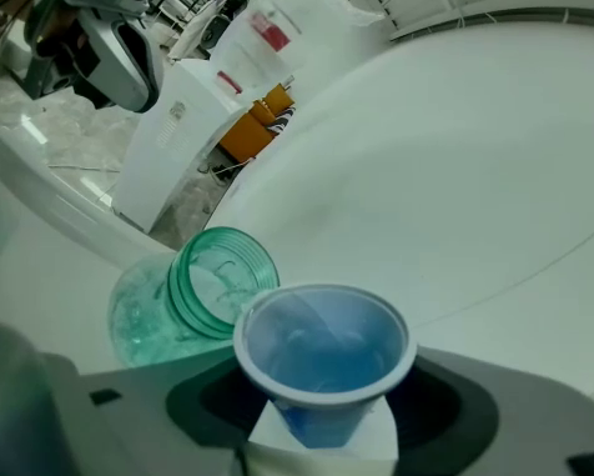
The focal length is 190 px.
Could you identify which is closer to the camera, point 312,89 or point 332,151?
point 332,151

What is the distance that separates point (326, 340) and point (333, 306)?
0.021 meters

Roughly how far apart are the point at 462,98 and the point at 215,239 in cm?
47.5

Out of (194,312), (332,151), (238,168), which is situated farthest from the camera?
(238,168)

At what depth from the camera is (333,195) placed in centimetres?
32.6

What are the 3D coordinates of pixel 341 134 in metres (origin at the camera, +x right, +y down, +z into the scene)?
(0.124, -0.309, 0.511)

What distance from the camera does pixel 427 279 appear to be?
0.445 feet

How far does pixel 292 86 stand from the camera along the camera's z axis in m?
2.962

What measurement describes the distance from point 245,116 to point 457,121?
5.699 feet

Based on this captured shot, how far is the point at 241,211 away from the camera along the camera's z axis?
73.0cm

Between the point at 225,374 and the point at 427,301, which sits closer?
the point at 225,374

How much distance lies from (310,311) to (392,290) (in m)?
0.095

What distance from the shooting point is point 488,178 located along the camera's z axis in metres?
0.135

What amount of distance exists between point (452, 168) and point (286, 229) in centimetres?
29.3

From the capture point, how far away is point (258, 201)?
638 mm

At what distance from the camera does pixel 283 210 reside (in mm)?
437

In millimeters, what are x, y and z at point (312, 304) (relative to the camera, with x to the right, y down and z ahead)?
(8, 37, 102)

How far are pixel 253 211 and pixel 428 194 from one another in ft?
1.679

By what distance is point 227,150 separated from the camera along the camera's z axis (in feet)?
5.624

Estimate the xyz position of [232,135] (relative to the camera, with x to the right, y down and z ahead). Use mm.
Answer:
(-607, -938, 1618)

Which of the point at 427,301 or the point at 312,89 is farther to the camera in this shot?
the point at 312,89

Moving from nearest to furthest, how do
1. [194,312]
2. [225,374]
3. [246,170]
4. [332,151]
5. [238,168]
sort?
[225,374]
[194,312]
[332,151]
[246,170]
[238,168]

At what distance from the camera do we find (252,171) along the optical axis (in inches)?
46.72
